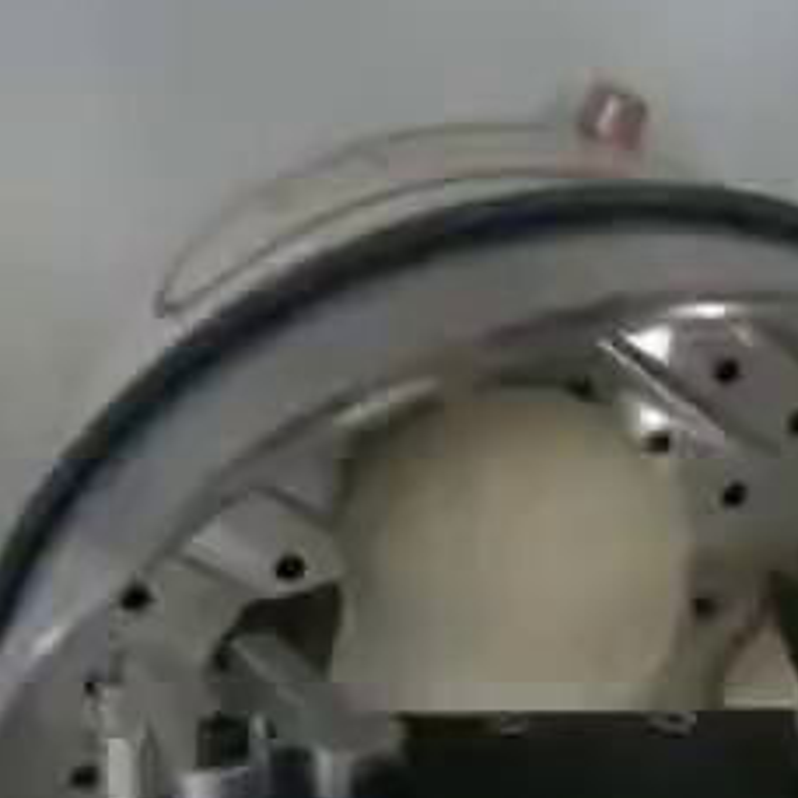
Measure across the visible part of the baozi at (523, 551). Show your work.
Physical size ≈ 7.4 cm
Edge pixels: (341, 551), (694, 551)
Size in pixels = 694 - 341 = 353 px
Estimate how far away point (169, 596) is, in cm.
24.8
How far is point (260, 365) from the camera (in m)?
0.209
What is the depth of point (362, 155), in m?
0.369
